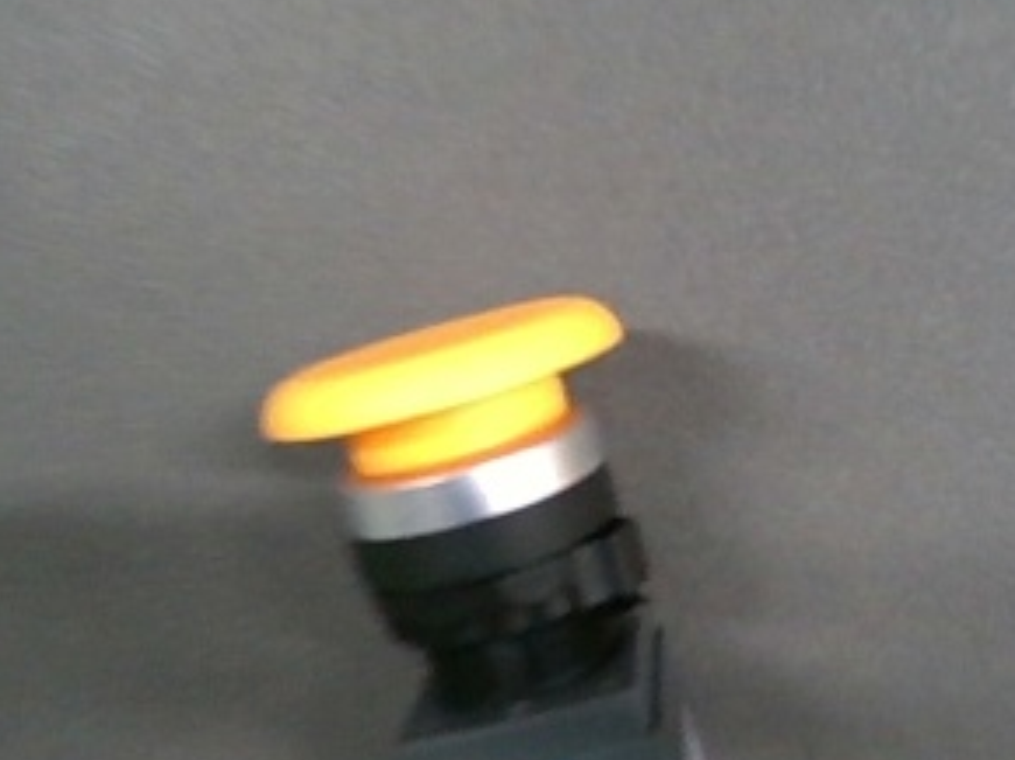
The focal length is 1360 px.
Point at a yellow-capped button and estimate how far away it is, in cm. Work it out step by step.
Position in the image: (456, 394)
Edges: (280, 441), (598, 355)
Size in pixels = sqrt((598 - 280)**2 + (441 - 355)**2) = 329 px
Physical size ~ 3.7 cm
Distance from the camera = focal length * physical size / size in pixels = 1360 * 3.7 / 329 = 15.3 cm
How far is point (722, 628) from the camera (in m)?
0.18
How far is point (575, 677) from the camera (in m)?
0.15
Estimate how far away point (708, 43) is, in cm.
16.7
